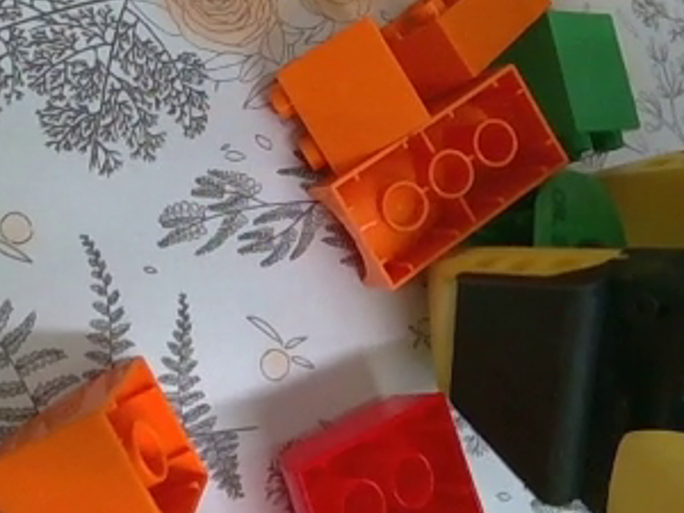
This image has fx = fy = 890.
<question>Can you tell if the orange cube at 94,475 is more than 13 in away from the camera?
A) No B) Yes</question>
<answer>A</answer>
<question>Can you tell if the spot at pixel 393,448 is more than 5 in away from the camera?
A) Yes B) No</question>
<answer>A</answer>
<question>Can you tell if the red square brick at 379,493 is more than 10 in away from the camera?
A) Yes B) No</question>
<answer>B</answer>
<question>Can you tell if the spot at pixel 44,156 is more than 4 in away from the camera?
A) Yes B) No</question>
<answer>A</answer>
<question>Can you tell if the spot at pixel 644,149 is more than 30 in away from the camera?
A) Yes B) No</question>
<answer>B</answer>
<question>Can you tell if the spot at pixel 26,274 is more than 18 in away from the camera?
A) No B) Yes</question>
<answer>A</answer>
